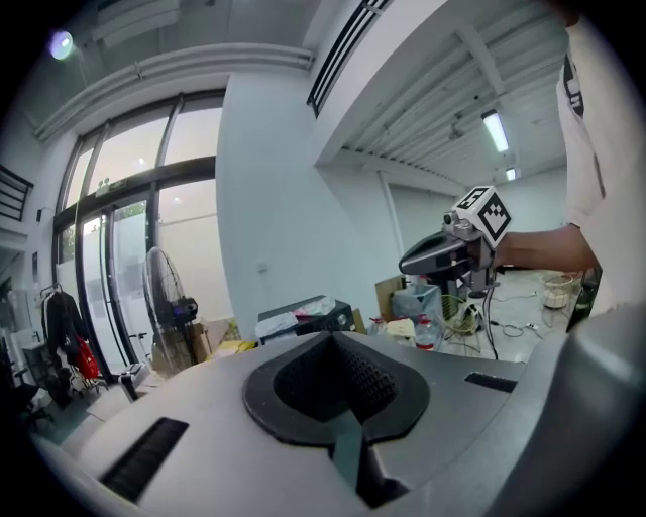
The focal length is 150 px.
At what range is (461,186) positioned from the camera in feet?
12.352

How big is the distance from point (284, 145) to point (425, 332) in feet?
9.154

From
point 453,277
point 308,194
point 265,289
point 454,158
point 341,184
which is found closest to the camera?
point 453,277

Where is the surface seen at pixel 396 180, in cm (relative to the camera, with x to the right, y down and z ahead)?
(129.5, -145.5, 252.8)

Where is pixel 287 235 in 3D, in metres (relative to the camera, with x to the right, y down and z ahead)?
(-0.425, -0.239, 1.599)

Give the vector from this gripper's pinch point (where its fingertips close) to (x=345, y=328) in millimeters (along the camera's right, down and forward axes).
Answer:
(117, 413, 837)

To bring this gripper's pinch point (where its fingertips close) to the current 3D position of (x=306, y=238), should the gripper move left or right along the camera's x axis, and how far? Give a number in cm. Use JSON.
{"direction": "left", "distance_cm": 23.6}

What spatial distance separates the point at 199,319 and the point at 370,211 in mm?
2504

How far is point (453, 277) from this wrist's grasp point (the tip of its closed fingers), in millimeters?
230

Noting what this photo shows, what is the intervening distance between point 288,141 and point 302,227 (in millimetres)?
1180

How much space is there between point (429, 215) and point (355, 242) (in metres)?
2.342

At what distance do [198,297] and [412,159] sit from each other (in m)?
3.924

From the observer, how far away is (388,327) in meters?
1.260

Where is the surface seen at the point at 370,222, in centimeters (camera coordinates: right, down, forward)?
(62.9, -50.4, 209.5)

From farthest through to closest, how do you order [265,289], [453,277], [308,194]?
[308,194] > [265,289] > [453,277]

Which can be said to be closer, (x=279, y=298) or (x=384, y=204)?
(x=279, y=298)

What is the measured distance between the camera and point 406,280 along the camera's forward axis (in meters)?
2.140

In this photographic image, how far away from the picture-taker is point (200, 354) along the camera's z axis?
1.077m

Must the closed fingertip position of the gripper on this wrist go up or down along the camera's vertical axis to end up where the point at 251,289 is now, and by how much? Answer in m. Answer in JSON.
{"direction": "down", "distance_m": 0.258}

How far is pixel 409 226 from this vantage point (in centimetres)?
262.8

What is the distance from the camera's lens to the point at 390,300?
2081 millimetres

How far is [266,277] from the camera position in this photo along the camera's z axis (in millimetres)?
1481

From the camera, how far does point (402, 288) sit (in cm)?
215.0

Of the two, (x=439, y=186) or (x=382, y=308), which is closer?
(x=382, y=308)

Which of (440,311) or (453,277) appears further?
(440,311)

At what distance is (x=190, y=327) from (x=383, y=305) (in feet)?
7.526

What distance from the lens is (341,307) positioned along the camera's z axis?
97.9cm
